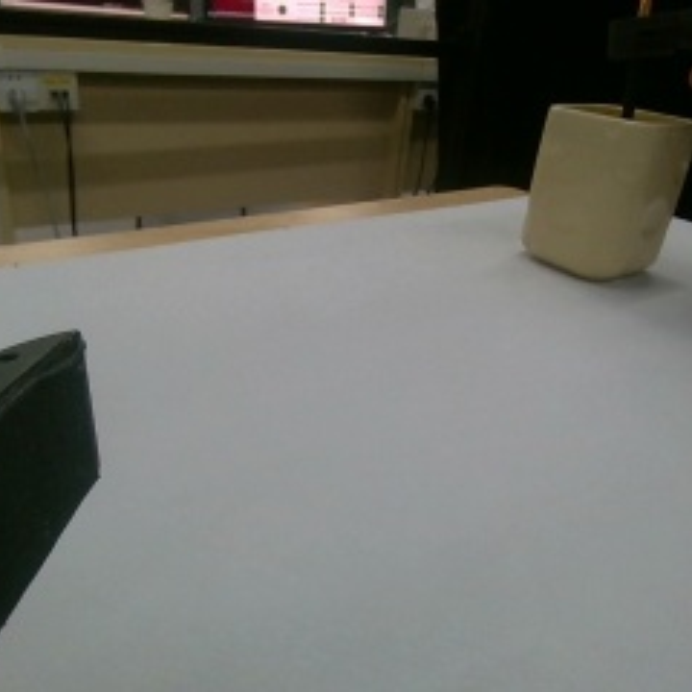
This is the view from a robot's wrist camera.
The cup at (609, 168) sits 41.2 cm from the camera.
To fit around the cup at (609, 168), the fingers should spread 9.7 cm.
